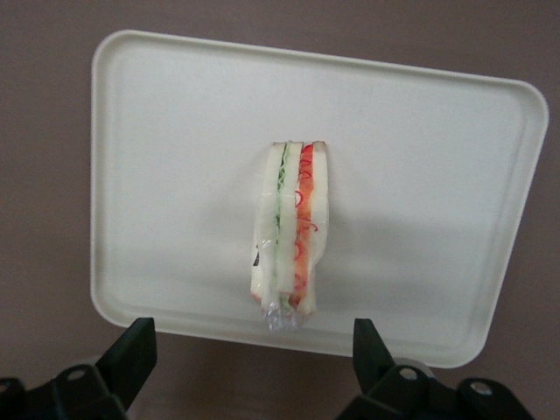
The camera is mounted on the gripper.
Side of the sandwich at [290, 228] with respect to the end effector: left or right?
Right.
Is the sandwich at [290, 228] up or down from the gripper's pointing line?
Up.
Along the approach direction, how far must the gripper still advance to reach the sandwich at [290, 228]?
About 7.8 cm.
